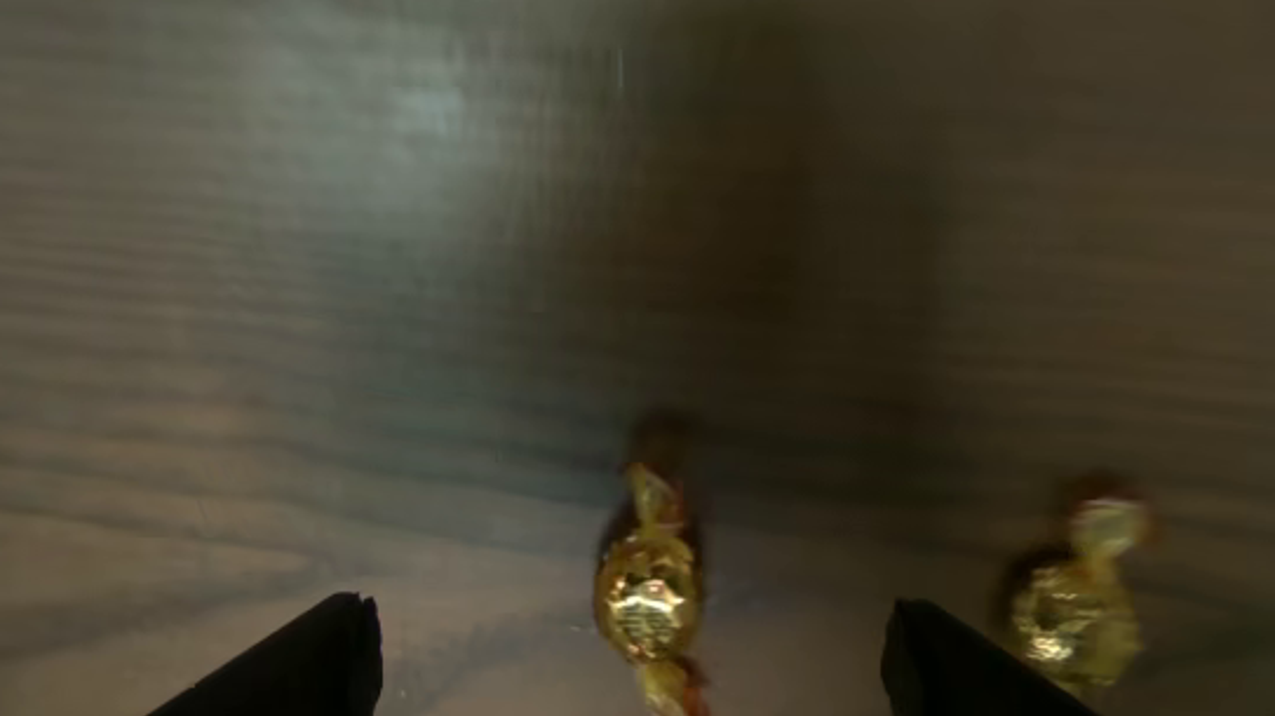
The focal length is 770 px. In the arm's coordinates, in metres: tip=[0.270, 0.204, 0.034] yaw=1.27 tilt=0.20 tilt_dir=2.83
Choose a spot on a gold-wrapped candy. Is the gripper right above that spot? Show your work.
Gold-wrapped candy: pixel (646, 588)
Where the gripper would land: (646, 463)
Gap right in the picture ≈ 0.000 m
Gap up in the picture ≈ -0.019 m
Picture right, in the arm's axes = (cos(yaw), sin(yaw)) = (cos(1.27), sin(1.27)) = (0.296, 0.955)
Picture up, in the arm's axes = (-sin(yaw), cos(yaw)) = (-0.955, 0.296)
Move = gap right * picture right + gap up * picture up = 0.000 * (0.296, 0.955) + (-0.019) * (-0.955, 0.296) = (0.018, -0.006) m
Goal = tip + move = (0.270, 0.204) + (0.018, -0.006) = (0.288, 0.198) m
Length of the move = sqrt(0.018^2 + (-0.006)^2) = 0.019 m
Lined up (within 0.02 m)? 0.019 < 0.02, so yes
